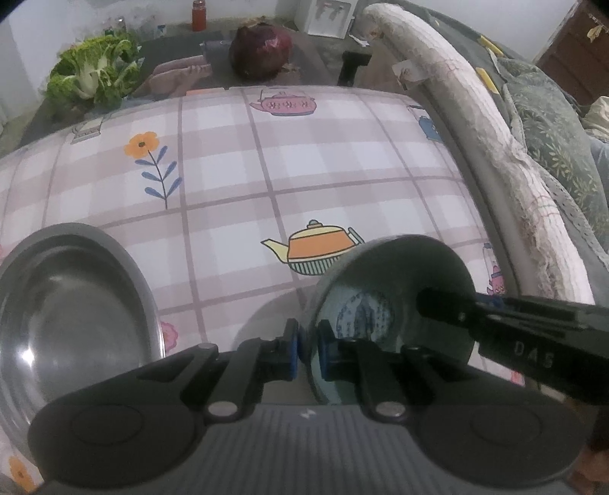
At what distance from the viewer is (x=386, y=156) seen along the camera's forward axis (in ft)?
0.917

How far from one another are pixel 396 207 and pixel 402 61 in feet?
1.153

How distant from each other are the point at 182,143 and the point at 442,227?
26.5cm

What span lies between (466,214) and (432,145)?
0.100 m

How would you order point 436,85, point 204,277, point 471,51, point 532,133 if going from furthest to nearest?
point 471,51 → point 436,85 → point 532,133 → point 204,277

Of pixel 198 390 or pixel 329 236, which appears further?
pixel 329 236

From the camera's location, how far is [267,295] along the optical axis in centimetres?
20.0

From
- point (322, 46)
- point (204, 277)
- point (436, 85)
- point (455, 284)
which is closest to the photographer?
point (455, 284)

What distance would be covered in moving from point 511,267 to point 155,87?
1.810ft

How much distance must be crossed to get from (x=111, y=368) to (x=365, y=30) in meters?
1.978

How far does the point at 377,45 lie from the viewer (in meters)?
0.490

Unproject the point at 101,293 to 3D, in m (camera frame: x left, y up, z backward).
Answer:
(0.146, -0.024, -0.163)

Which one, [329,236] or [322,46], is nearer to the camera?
[329,236]

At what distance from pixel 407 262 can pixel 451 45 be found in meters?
0.466

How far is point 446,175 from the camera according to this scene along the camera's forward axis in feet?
0.957

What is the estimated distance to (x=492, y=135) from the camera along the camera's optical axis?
0.903 ft

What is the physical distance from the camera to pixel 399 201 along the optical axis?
259 mm

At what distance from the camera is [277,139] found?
0.845 ft

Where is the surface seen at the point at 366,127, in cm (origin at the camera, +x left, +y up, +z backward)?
(-6.8, 15.0, -29.2)

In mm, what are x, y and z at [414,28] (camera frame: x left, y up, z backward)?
(-190, 407, -347)

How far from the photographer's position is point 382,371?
0.080 m

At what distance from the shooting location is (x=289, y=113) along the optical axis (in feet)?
0.906

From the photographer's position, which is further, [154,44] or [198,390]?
[154,44]
